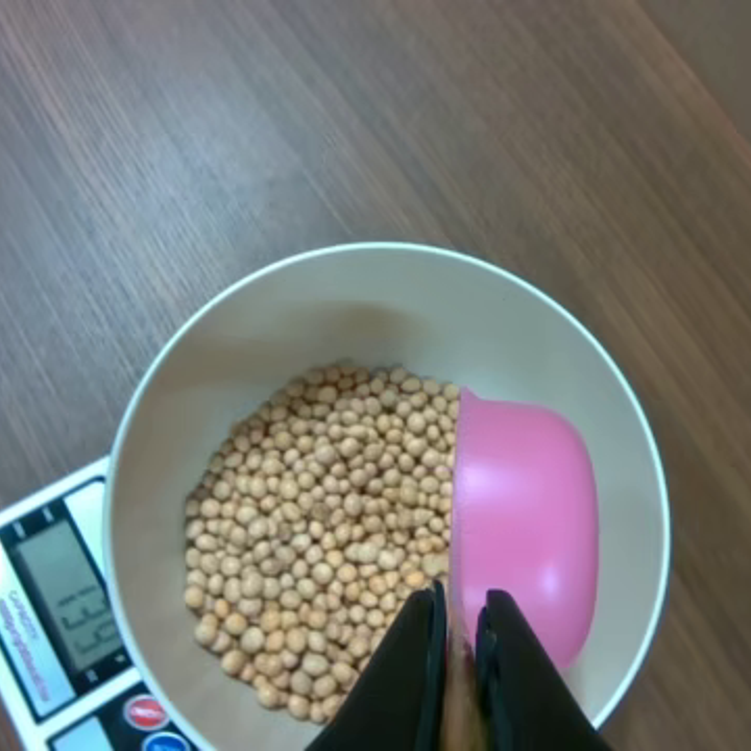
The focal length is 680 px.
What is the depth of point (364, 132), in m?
0.367
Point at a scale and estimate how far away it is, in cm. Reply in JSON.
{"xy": [26, 555], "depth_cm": 24.3}
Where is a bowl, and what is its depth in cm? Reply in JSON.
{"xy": [382, 303], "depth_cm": 24.5}
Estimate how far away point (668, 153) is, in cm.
42.2
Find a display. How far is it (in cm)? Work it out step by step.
Pixel: (74, 595)
Edges: (39, 534), (101, 657)
Span in the image = √((101 − 39)² + (657 − 534)²) = 138 px
Actual span ≈ 5.0 cm
Distance = focal length × actual span / span in the image = 680 × 5.0 / 138 = 24.6 cm
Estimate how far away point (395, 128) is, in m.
0.373
